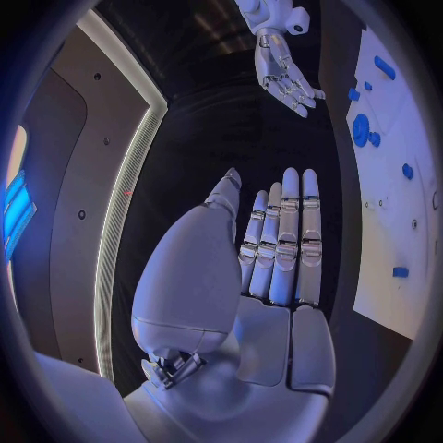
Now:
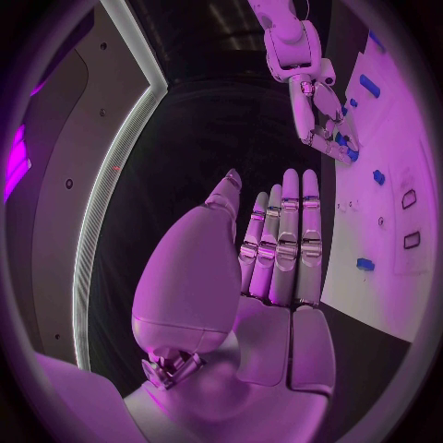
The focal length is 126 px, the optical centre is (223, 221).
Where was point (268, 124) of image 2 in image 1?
[273, 121]
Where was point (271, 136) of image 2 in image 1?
[279, 133]
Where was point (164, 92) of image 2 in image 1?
[165, 110]
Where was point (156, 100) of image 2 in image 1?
[157, 119]
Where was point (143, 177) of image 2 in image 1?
[154, 198]
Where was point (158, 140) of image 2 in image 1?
[164, 159]
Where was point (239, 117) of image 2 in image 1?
[243, 120]
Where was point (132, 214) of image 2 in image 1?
[146, 236]
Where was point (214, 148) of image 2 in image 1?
[222, 157]
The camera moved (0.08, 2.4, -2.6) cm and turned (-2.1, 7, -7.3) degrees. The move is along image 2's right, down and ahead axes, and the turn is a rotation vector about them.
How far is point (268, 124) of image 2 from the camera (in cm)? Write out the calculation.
Same point in image 1: (273, 121)
Lens distortion: too large to triangulate
Estimated depth ≈ 68.3 cm
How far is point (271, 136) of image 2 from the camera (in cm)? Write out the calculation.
Same point in image 1: (279, 133)
Lens distortion: too large to triangulate
Estimated depth ≈ 65.6 cm
